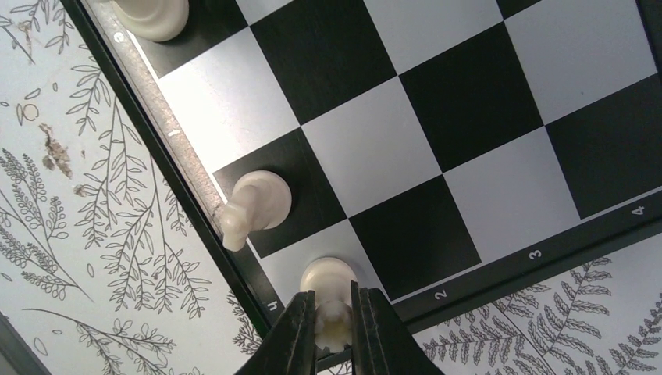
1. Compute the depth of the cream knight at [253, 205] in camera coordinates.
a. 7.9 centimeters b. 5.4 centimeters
a.
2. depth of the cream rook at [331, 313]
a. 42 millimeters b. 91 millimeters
b.
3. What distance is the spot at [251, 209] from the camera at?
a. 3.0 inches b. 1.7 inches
a.
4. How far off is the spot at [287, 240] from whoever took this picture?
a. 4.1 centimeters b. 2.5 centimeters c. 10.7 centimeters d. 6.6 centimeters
c.
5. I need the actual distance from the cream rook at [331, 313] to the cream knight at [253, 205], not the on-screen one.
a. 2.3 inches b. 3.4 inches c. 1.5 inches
c.
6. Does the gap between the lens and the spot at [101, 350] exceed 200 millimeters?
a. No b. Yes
a.
